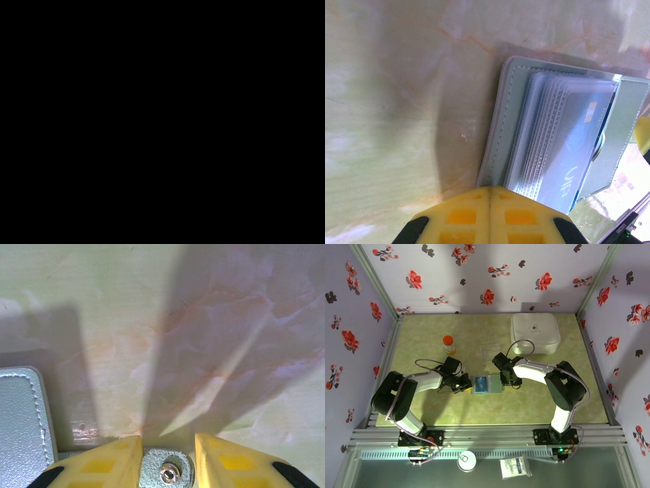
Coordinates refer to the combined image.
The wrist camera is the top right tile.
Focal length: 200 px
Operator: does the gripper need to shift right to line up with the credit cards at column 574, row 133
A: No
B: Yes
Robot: B
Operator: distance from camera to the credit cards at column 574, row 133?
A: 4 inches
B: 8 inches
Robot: A
